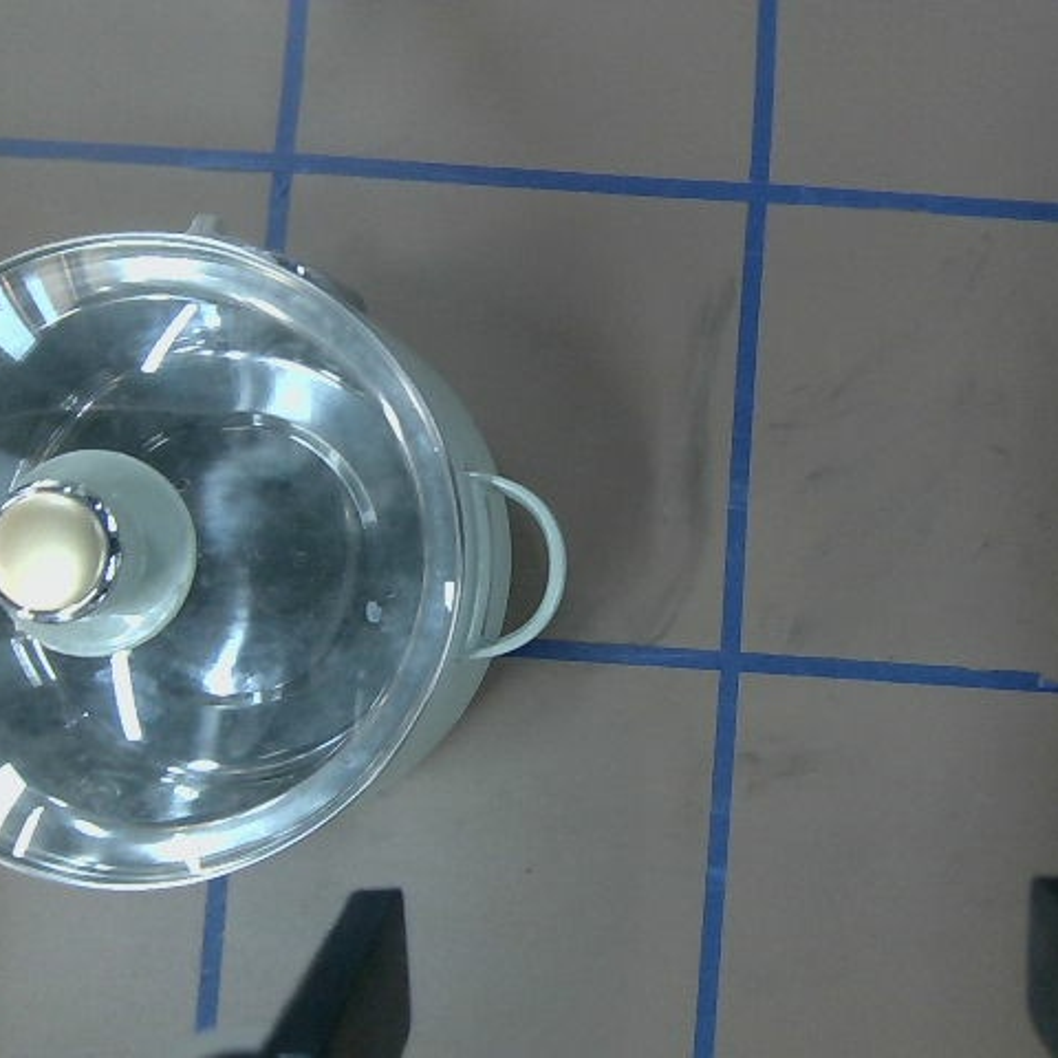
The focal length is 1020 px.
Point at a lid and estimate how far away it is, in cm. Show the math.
Location: (254, 684)
Endpoints: (192, 236), (192, 878)
Size in pixels = 878 - 236 = 642 px
True size ≈ 23.5 cm
Depth = focal length * true size / size in pixels = 1020 * 23.5 / 642 = 37.3 cm
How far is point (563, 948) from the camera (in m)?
0.496
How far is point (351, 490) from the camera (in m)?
0.397
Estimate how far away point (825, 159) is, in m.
0.519
